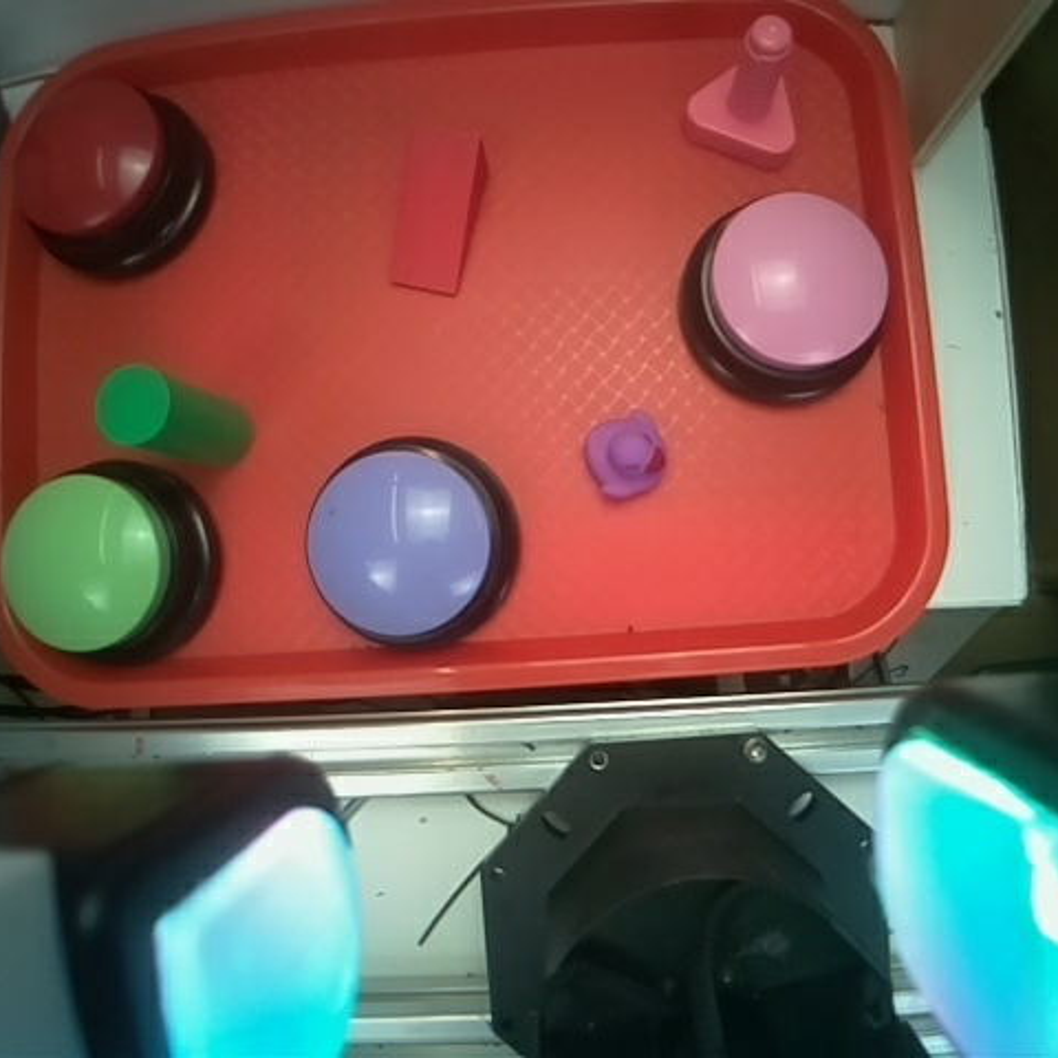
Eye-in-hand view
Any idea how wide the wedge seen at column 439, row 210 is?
Approximately 1.3 in.
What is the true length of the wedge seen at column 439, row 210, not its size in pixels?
Approximately 2.8 in.
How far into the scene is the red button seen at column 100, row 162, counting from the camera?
Approximately 11.1 in.
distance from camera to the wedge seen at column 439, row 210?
Approximately 12.1 in.
